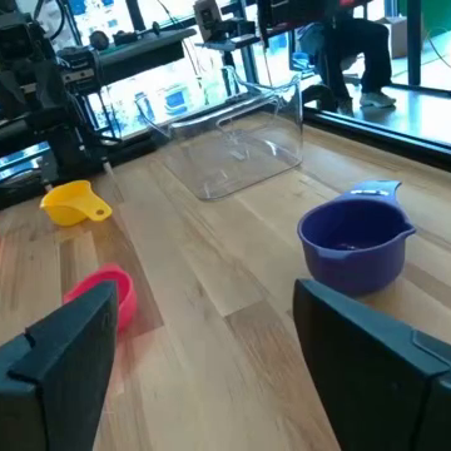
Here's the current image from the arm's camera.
In an unmirrored copy of the camera image, which side of the red cup located at (127, 302) would the dark purple-blue measuring cup located at (355, 231) appear on: right or left?
(1) left
(2) right
2
If this photo were printed as a transparency, would the dark purple-blue measuring cup located at (355, 231) appear on the left or right when viewed face-up?
(1) left
(2) right
2
